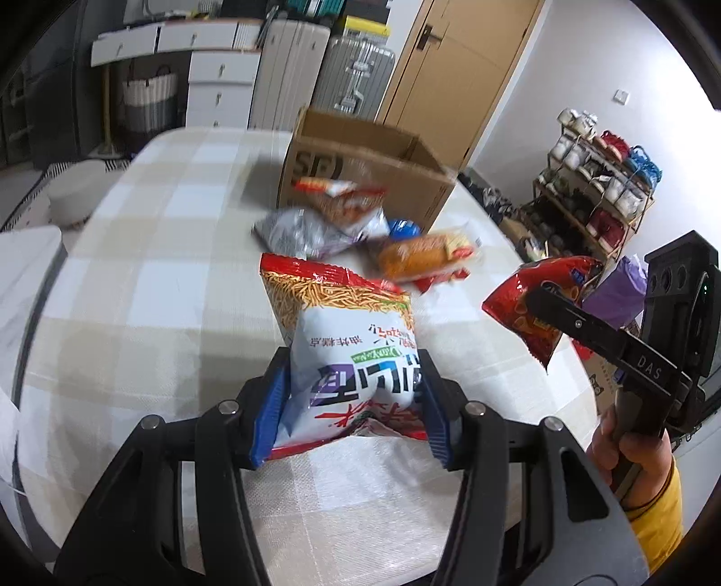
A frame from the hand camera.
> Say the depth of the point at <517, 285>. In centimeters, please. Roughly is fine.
20
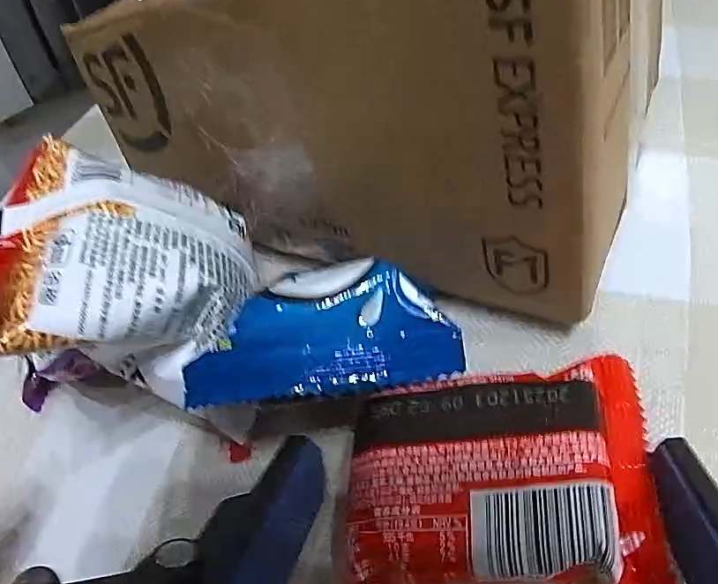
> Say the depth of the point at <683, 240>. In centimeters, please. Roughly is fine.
17
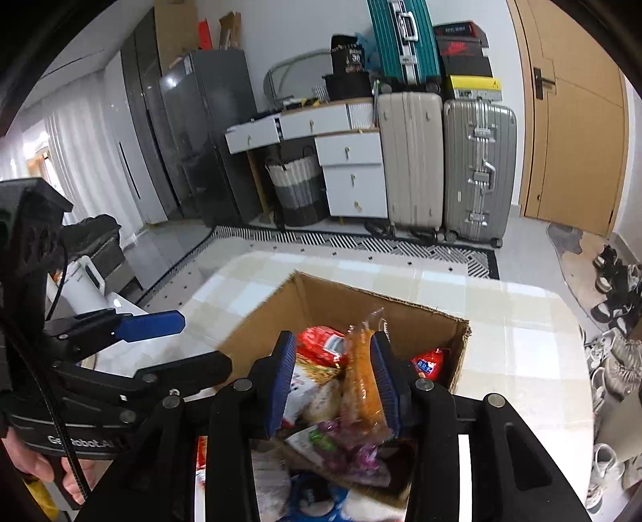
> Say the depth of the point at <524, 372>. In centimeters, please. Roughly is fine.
24
